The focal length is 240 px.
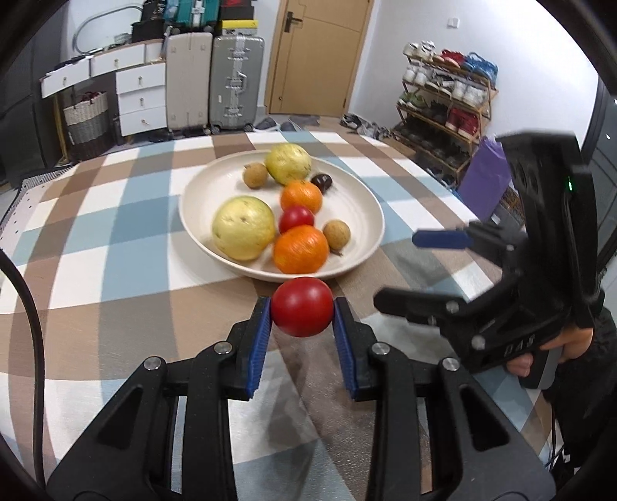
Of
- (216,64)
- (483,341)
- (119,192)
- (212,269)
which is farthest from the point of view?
(216,64)

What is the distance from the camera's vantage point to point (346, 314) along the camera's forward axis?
0.333 ft

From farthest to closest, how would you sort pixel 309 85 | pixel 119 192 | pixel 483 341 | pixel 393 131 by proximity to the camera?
pixel 309 85 > pixel 393 131 > pixel 119 192 > pixel 483 341

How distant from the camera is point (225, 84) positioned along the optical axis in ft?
4.221

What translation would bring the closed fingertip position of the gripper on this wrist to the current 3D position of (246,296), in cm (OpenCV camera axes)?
(-4.2, 0.7, 4.4)

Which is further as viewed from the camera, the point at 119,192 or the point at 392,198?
the point at 392,198

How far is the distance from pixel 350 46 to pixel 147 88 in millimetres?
2001

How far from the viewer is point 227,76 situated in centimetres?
125.1

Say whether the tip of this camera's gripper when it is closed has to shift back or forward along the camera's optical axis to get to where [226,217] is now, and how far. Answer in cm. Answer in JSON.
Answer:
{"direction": "forward", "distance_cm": 3.2}

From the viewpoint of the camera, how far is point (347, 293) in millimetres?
195

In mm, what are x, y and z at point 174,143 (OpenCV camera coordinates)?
(-219, -169, 342)

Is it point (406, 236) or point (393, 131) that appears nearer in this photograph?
point (406, 236)

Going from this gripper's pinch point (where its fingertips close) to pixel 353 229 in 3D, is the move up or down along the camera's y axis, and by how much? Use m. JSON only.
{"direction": "up", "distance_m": 0.048}

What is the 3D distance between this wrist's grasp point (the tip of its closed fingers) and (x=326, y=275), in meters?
0.043

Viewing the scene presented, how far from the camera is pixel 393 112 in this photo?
1934 millimetres

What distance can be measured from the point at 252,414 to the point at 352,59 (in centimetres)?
282.7

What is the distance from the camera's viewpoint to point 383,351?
0.073m

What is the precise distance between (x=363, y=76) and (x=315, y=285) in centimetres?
284.9

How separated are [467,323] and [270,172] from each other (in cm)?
24.7

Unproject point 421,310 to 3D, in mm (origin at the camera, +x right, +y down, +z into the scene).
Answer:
(73, 42, 128)

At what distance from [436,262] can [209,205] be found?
0.261m

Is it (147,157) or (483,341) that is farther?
(147,157)

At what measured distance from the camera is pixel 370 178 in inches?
14.06

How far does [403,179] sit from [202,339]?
39.1 centimetres

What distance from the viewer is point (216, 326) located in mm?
152

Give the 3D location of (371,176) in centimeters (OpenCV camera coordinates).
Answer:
(11.3, -10.6, 36.3)

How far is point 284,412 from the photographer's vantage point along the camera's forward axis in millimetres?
118
